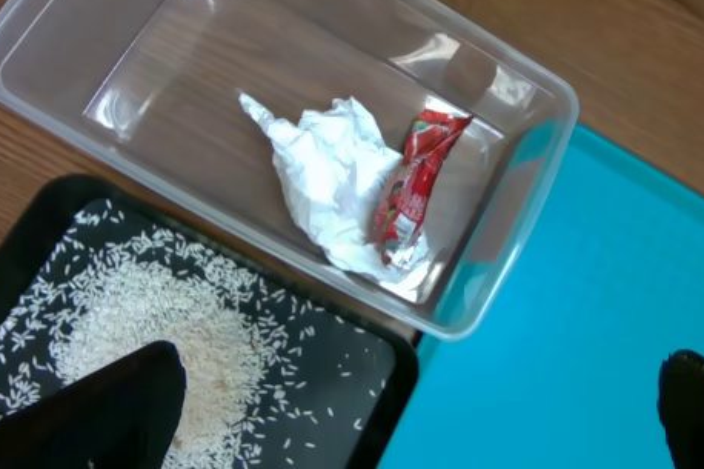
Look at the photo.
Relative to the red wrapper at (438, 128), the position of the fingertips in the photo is lower.
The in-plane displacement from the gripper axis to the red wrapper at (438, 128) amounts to 1.0 cm right and 5.4 cm down.
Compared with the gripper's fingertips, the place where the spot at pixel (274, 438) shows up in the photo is lower.
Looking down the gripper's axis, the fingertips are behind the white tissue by 24.9 cm.
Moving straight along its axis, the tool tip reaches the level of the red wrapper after 30.4 cm.
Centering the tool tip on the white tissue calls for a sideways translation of 6.2 cm left.
